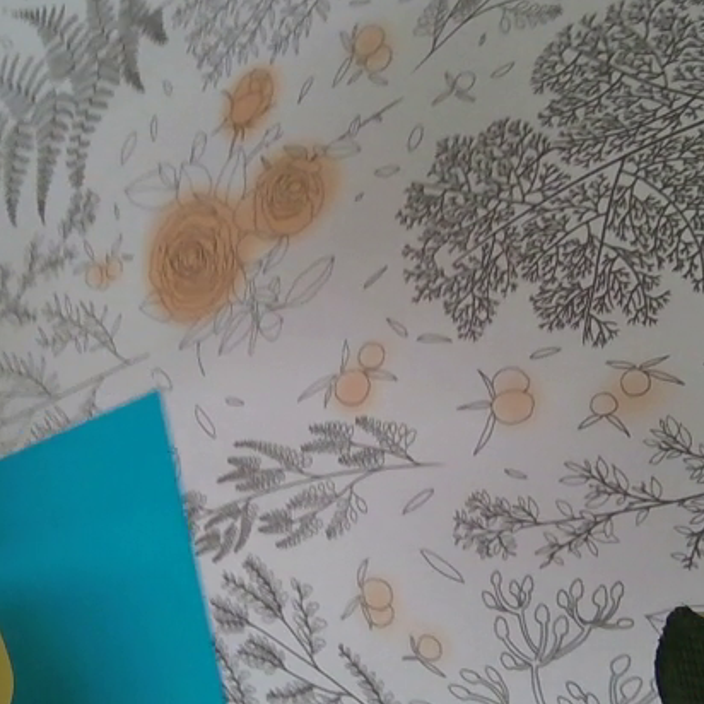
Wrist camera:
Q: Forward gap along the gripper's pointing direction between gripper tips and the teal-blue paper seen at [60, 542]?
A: 5.4 in along the approach axis.
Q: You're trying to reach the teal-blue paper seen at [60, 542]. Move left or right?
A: From what I can see, left.
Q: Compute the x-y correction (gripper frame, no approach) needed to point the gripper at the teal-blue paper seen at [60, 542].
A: You'd move 4.1 in to the left and 3.5 in down.
